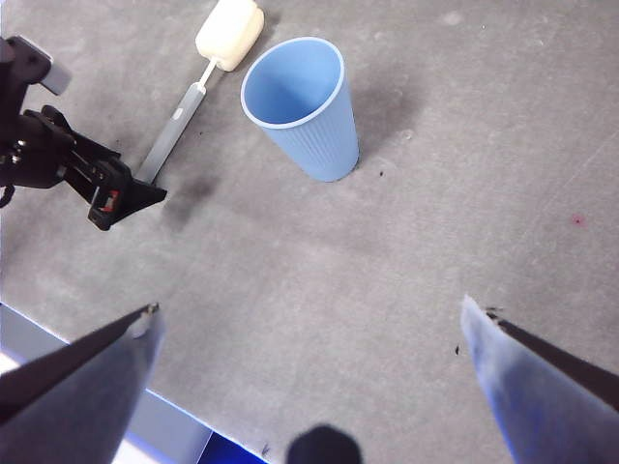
Calculate the distance from pixel (x=338, y=33) to pixel (x=82, y=263). Answer in centimeters. Number only. 36.9
I'd like to know which is nearer the camera: pixel (x=23, y=417) or pixel (x=127, y=380). pixel (x=23, y=417)
which one closer to camera, pixel (x=82, y=263) or pixel (x=440, y=300)? pixel (x=440, y=300)
